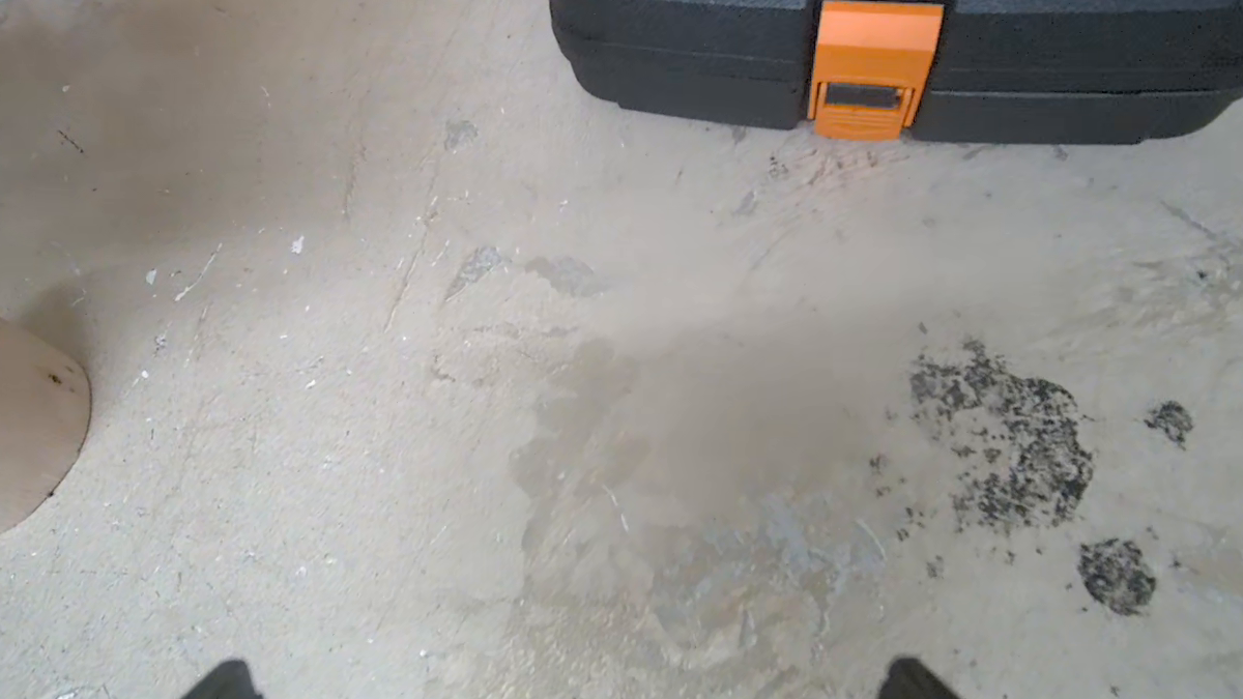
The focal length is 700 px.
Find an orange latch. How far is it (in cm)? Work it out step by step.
Location: (874, 40)
Opposite edges: (868, 140), (881, 2)
Apparent span = √((881 - 868)² + (140 - 2)²) = 139 px
True span ≈ 5.0 cm
Distance from the camera = focal length × true span / apparent span = 700 × 5.0 / 139 = 25.2 cm
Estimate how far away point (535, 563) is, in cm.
22.4
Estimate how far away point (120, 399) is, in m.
0.288
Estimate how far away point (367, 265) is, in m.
0.295
